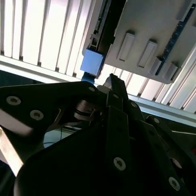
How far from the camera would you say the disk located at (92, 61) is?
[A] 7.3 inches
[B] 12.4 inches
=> [A] 7.3 inches
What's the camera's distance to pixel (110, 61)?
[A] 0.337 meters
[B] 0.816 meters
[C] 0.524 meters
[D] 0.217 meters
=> [A] 0.337 meters
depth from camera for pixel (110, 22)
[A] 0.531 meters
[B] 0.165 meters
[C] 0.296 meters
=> [B] 0.165 meters
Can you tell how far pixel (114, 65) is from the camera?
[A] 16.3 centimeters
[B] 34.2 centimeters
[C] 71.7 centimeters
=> [B] 34.2 centimeters
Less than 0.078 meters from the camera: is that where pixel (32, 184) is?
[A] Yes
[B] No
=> [A] Yes
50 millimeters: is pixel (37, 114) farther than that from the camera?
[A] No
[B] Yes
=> [B] Yes
